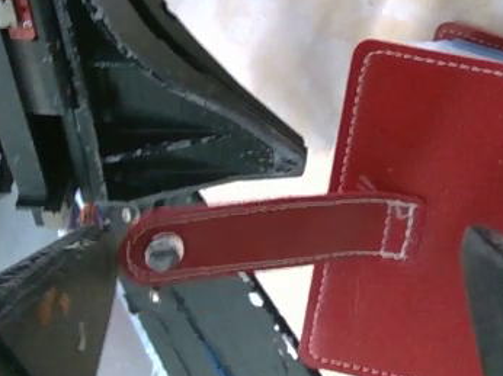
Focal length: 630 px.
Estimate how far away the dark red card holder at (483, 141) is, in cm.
19.6
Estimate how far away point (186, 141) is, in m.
0.24
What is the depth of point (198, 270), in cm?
15.7
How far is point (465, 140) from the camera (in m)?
0.18
